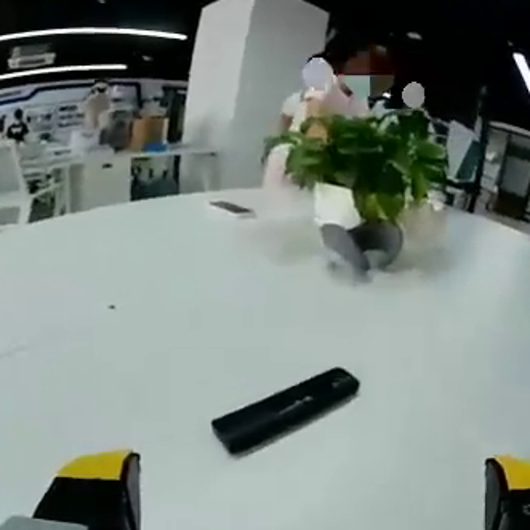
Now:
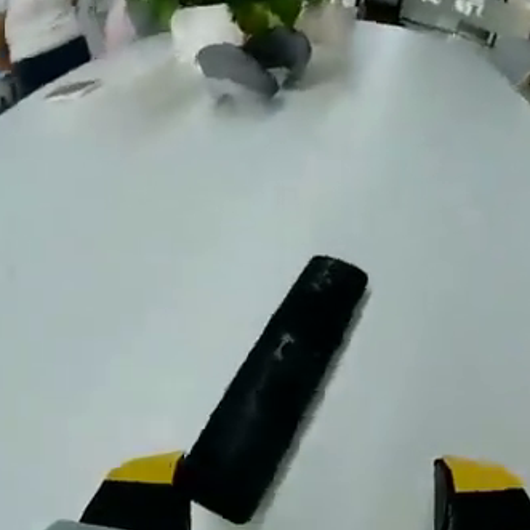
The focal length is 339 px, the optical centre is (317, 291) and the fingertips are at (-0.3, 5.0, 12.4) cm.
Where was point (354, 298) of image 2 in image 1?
[346, 395]
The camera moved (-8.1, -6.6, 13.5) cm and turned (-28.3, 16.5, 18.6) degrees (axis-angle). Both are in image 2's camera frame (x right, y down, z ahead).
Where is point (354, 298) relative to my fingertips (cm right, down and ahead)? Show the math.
In image 1: (346, 395)
Lens distortion: small
Corrected for the turn = (346, 395) rotated by (28.3, -16.5, -18.6) degrees = (252, 227)
Shift in x = 252 - 354 = -102 px
Pixels from centre = 252 - 317 = -65 px
Depth = (focal length · move right - pixels from centre · move ahead) / shift = (339 · (-8.1) - (-65) · 13.5) / (-102) = (-2745.9 - (-877.5)) / (-102) = -1868.4 / (-102) = 18.3 cm
Right of the camera = (x - centre x) · depth / focal length = (354 - 317) · 18.3 / 339 = 2.0 cm
Down from the camera = (y - centre y) · depth / focal length = (298 - 291) · 18.3 / 339 = 0.4 cm
Offset = (right, down, depth) - fingertips = (2.0, 0.4, 18.3) - (-0.3, 5.0, 12.4) = (2.3, -4.6, 5.9) cm
Between the fingers? no
